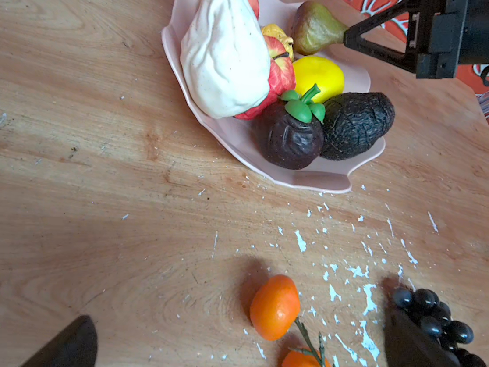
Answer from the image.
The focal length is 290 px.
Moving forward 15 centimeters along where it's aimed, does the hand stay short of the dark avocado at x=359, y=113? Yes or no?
Yes.
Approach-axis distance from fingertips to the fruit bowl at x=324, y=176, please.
Still 17.6 centimeters.
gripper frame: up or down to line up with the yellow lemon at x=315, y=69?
It's up in the gripper's frame.
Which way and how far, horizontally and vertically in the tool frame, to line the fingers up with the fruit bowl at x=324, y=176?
Go 8.1 centimeters to the right and 4.5 centimeters down.
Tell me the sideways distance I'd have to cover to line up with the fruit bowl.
Looks like 8.1 centimeters to the right.
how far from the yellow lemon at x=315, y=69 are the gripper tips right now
It's 26.2 centimeters.
